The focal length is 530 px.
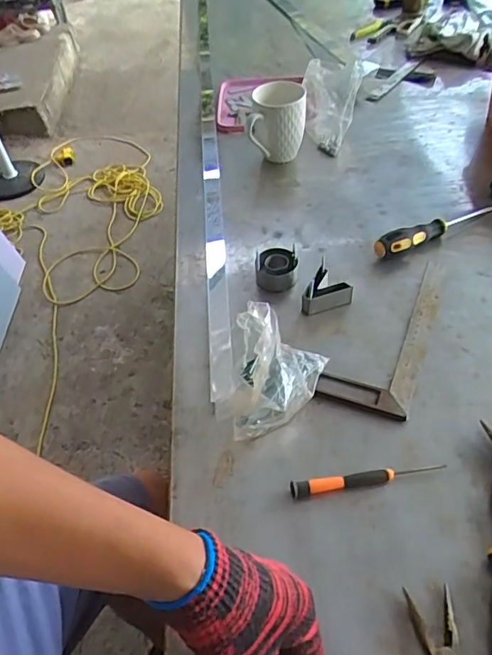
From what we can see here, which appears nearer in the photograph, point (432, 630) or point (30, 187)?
point (432, 630)

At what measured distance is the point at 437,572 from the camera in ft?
1.437

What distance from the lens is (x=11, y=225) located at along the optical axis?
201.3 cm

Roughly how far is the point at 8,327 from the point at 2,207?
0.583 m

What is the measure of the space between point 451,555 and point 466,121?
2.631 ft

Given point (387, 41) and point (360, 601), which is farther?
point (387, 41)

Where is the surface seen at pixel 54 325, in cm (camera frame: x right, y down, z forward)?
(-62.3, -0.8, 171.1)

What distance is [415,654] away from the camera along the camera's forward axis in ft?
1.318

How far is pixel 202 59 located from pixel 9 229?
1.111 metres

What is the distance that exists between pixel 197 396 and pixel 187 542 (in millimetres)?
256

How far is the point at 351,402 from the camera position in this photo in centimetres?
54.9

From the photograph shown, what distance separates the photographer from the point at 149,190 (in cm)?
208.4

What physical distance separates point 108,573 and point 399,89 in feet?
3.313

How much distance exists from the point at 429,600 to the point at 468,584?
37 millimetres

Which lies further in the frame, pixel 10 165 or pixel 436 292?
pixel 10 165

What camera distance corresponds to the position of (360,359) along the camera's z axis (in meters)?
0.582

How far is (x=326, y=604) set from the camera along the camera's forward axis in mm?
428

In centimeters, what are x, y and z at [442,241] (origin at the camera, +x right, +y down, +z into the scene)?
(27.0, -11.8, 72.4)

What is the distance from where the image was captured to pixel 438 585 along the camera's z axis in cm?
43.0

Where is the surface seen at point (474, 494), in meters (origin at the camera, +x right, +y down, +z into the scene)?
(0.208, 0.152, 0.478)

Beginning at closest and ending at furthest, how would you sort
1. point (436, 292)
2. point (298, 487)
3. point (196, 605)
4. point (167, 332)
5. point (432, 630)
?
point (196, 605) → point (432, 630) → point (298, 487) → point (436, 292) → point (167, 332)

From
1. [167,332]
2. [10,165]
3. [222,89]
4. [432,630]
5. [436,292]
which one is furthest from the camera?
[10,165]

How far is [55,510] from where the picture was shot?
0.298m
